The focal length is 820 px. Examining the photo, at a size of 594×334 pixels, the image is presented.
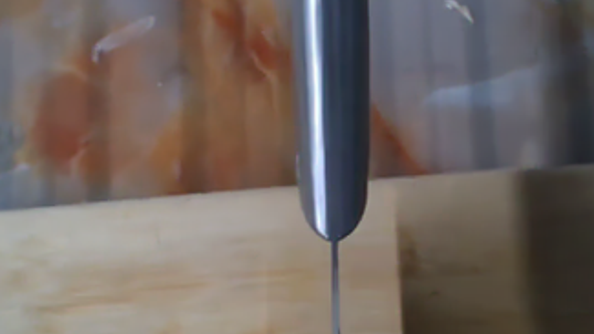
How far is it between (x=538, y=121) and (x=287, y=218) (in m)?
0.11

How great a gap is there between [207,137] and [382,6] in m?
0.09

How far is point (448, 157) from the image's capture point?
0.34 m

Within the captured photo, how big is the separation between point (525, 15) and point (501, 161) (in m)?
0.06

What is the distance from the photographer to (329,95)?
0.16 m

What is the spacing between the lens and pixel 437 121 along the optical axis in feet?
1.11

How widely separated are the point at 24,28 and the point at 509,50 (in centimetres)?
20.4

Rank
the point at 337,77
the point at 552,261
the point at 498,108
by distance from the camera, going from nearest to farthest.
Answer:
the point at 337,77, the point at 552,261, the point at 498,108

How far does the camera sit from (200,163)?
0.34m

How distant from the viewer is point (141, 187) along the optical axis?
0.34m

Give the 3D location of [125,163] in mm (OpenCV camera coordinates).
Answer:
(-71, -1, 348)

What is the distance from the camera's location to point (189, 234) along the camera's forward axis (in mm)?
322

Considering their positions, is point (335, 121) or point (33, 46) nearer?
point (335, 121)

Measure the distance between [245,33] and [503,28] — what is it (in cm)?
10.8

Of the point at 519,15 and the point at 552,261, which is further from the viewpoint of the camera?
the point at 519,15

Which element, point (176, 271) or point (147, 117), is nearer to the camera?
point (176, 271)

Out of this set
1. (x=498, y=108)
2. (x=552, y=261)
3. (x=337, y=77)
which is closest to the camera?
(x=337, y=77)

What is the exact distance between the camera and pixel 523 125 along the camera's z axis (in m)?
0.34

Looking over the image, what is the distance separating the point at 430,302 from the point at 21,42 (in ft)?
0.66

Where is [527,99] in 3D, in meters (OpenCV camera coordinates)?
(0.095, -0.028, 0.337)

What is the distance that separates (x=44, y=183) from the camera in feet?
1.15

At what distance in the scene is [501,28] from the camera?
34.2cm

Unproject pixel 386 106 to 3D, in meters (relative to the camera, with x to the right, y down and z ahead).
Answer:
(0.037, -0.025, 0.342)
